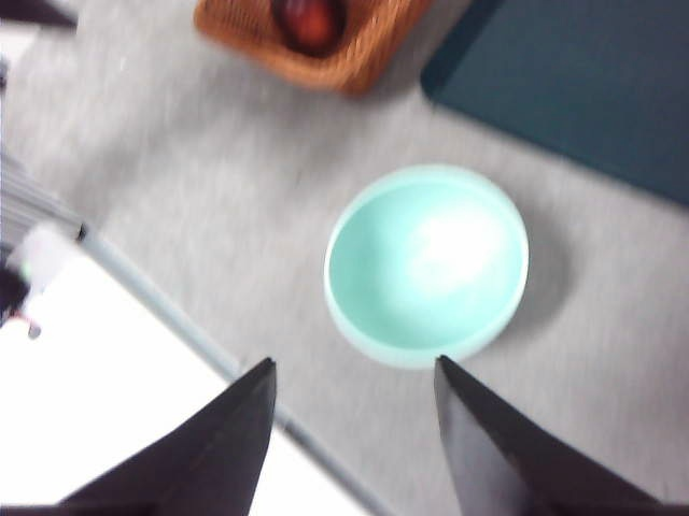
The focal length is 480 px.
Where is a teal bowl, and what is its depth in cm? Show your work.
Position in the image: (427, 263)
Endpoints: (419, 369), (433, 165)
Apparent span = sqrt((433 - 419)**2 + (369 - 165)**2) = 204 px
Physical span ~ 14.9 cm
Depth = focal length * physical span / apparent span = 480 * 14.9 / 204 = 35.1 cm
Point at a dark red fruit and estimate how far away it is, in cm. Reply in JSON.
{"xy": [310, 19], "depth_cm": 39.1}
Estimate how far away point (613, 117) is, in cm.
32.1
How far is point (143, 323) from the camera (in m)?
0.413
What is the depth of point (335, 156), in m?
0.398
